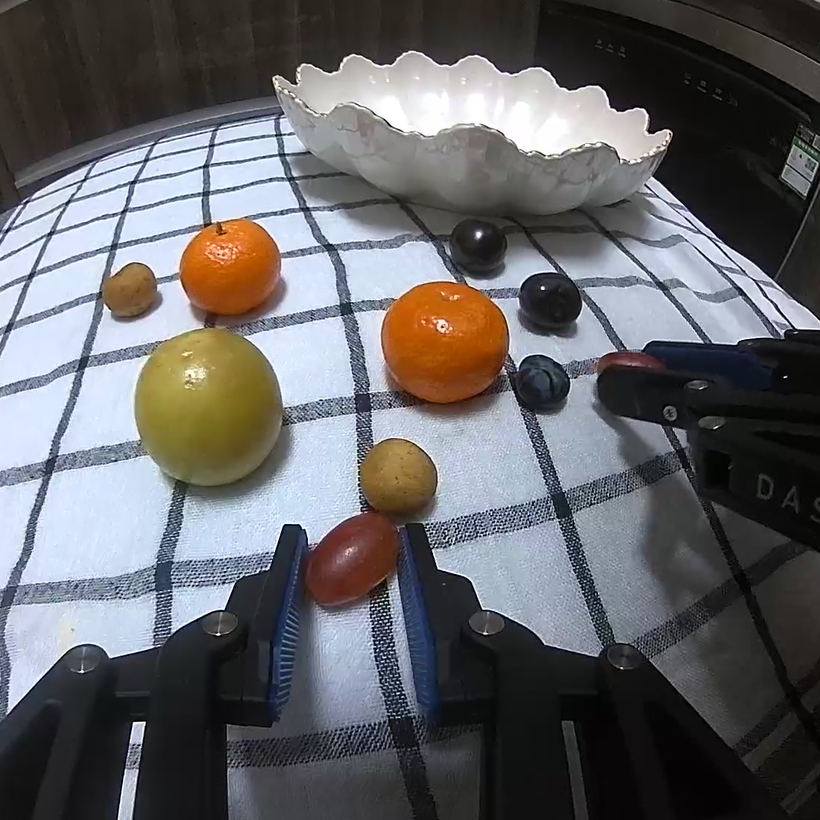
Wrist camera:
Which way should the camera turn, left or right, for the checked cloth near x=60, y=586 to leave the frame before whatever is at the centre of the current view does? right
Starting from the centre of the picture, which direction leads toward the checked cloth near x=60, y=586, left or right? left
